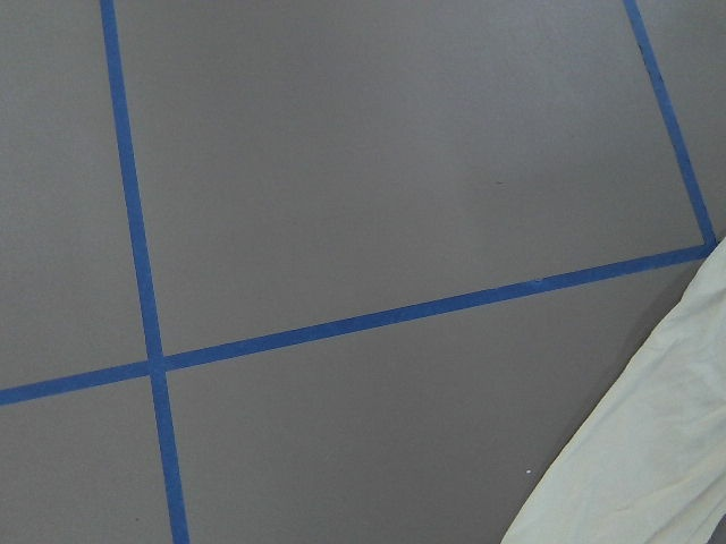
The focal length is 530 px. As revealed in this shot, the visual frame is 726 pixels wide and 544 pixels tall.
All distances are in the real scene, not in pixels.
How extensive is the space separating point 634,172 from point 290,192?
0.830 feet

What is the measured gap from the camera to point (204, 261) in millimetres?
362

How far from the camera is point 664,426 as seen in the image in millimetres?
352

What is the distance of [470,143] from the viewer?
388mm

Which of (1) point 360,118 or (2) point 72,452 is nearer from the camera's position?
(2) point 72,452

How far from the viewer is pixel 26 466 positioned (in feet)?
1.086

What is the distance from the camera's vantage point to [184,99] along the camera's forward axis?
383 mm

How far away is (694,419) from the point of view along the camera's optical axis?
353 mm

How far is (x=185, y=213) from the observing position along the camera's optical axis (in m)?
0.367

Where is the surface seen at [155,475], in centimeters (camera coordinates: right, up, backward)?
(-13.2, -12.7, -33.4)

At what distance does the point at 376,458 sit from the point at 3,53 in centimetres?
39.4

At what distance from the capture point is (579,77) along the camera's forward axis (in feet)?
1.320

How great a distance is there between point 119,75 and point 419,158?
0.227 meters

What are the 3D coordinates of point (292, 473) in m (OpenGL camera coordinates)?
(-0.046, -0.127, -0.339)

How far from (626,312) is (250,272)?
26.4cm

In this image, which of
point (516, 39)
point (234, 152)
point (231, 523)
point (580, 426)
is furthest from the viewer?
point (516, 39)

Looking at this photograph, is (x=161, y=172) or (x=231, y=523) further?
(x=161, y=172)

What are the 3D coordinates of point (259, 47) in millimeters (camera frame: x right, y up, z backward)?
(-78, 171, -394)

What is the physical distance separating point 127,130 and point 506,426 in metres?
0.334

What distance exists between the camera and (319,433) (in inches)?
13.56

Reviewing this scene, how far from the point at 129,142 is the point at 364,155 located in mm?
167

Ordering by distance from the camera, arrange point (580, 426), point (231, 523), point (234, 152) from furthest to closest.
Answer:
point (234, 152) → point (580, 426) → point (231, 523)
